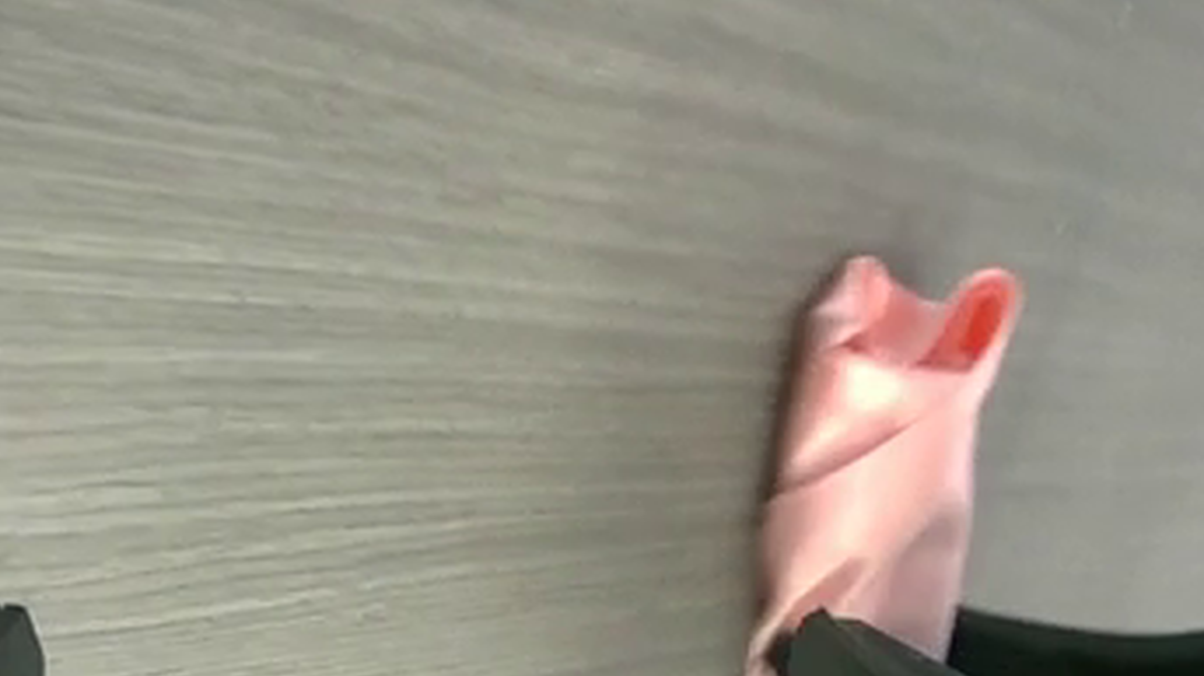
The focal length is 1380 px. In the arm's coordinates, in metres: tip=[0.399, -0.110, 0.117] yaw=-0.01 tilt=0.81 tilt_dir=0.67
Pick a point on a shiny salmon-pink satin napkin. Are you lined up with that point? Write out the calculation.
Shiny salmon-pink satin napkin: pixel (866, 530)
Going straight down, the gripper lands at: (15, 383)
Gap right in the image ≈ 0.230 m
Gap up in the image ≈ -0.092 m
Image right, in the arm's axes = (cos(yaw), sin(yaw)) = (cos(-0.01), sin(-0.01)) = (1.000, -0.010)
Image up, in the arm's axes = (-sin(yaw), cos(yaw)) = (0.010, 1.000)
Move = gap right × image right + gap up × image up = 0.230 × (1.000, -0.010) + (-0.092) × (0.010, 1.000) = (0.229, -0.094) m
New position = tip + move = (0.399, -0.110) + (0.229, -0.094) = (0.628, -0.204) m
Length of the move = √(0.229² + (-0.094)²) = 0.248 m
Lined up (within 0.02 m)? 0.248 ≥ 0.02, so no
